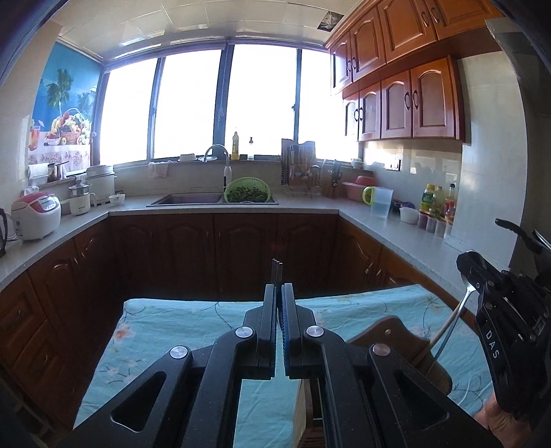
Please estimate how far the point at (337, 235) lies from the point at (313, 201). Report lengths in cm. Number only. 31
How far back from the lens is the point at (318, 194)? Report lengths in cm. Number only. 170
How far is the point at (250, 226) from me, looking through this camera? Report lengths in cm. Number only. 121
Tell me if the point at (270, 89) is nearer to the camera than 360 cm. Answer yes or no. yes
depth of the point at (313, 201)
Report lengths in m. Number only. 1.44
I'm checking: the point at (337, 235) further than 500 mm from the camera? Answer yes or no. yes
